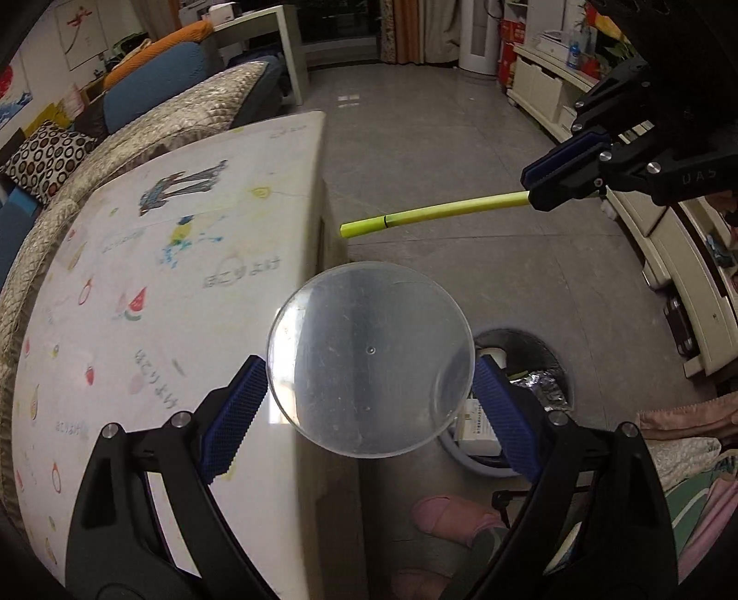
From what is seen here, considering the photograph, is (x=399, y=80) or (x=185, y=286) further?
(x=399, y=80)

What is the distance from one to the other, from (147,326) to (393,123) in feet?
4.492

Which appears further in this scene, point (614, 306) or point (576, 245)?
point (576, 245)

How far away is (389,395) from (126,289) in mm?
337

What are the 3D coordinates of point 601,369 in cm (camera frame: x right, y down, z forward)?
(61.6, 21.4, 54.9)

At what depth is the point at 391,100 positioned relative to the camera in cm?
143.5

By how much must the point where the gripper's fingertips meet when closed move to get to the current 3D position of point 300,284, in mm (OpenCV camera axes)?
(-59, -39, 107)

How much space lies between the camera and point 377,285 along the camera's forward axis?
0.437 ft

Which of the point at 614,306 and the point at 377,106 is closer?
the point at 614,306

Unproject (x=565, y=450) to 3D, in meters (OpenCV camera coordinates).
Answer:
(0.052, 0.043, 0.053)

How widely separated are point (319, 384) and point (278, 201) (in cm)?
24.5

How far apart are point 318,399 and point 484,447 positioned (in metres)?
0.349

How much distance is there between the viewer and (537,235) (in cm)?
79.9

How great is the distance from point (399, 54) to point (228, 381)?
280.7 centimetres

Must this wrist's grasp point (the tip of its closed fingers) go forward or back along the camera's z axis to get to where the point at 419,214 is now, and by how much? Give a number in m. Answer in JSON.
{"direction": "forward", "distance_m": 0.028}

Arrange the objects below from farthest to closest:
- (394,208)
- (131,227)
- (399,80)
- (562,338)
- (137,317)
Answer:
(399,80) → (394,208) → (562,338) → (131,227) → (137,317)

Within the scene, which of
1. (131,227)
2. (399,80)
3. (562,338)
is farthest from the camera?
(399,80)

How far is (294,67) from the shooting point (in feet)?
4.276

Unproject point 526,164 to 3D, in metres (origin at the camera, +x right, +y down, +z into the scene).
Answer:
(0.680, -0.545, 1.023)

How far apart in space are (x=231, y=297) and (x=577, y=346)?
772mm

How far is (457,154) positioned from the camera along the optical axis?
3.466 ft

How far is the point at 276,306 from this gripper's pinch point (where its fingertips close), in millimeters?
124

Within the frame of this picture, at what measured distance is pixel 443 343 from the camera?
11.8 centimetres

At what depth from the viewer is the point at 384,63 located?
6.745ft

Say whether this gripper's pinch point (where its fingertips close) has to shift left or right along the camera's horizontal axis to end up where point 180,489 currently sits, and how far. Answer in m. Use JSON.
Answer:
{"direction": "left", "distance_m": 0.045}

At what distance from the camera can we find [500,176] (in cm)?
96.9

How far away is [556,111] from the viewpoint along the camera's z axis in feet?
3.404
